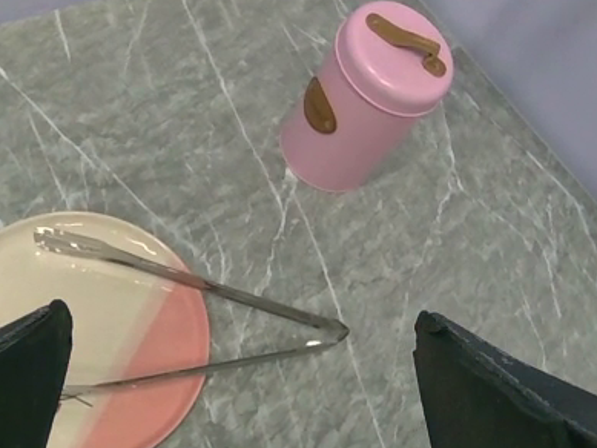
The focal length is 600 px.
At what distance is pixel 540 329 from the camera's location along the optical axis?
66.0 cm

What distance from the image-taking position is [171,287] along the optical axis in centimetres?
50.4

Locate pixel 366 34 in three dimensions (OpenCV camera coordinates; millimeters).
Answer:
(56, -158, 511)

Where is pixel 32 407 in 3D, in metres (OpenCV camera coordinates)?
(-0.056, 0.039, 0.122)

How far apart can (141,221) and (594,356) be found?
20.12 inches

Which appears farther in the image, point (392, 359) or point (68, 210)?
point (392, 359)

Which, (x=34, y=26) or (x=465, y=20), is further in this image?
(x=465, y=20)

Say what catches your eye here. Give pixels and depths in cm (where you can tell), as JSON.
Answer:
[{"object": "pink round lunch box", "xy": [367, 95], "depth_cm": 51.3}, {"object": "pink-and-cream plate", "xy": [6, 310]}]

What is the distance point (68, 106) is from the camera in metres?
0.557

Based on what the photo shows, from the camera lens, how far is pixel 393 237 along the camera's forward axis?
2.095 ft

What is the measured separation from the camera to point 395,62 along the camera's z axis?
1.680 ft

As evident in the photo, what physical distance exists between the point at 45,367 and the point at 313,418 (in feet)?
1.345

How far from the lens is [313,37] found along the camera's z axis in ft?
2.415

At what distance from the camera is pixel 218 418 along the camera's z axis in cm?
47.8

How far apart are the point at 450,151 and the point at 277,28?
0.253 m

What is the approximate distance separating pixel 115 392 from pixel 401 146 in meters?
0.425

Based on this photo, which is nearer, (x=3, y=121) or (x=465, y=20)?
(x=3, y=121)

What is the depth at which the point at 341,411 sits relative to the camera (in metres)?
0.522
